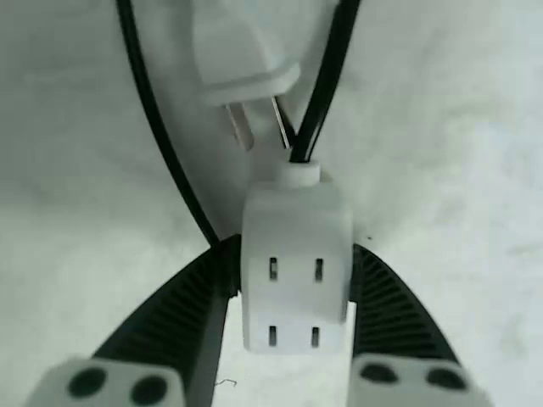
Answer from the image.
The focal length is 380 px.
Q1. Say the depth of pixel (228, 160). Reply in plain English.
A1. The distance from the camera to pixel (228, 160) is 116 mm.

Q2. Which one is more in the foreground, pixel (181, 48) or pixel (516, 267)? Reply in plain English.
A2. When pixel (181, 48) and pixel (516, 267) are compared by distance to the camera, the closer is pixel (181, 48).

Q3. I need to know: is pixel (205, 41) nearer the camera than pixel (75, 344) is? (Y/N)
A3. Y

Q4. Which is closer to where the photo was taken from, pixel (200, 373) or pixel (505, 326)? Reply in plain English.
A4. Of pixel (200, 373) and pixel (505, 326), nearest the camera position is pixel (200, 373).

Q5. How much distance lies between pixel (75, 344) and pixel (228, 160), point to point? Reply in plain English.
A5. The distance separating pixel (75, 344) and pixel (228, 160) is roughly 98 mm.

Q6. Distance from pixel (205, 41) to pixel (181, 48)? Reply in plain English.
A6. In the real scene, pixel (181, 48) and pixel (205, 41) are separated by 7 mm, point to point.

